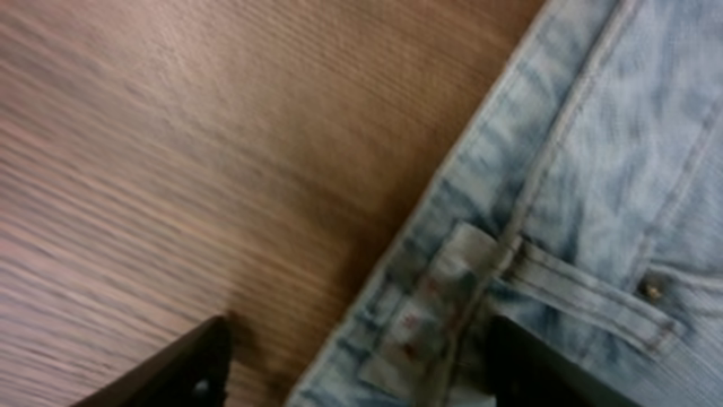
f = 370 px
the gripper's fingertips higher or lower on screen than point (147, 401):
higher
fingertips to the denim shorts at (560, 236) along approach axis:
1.5 cm
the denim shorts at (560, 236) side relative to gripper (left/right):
right
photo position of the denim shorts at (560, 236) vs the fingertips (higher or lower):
higher
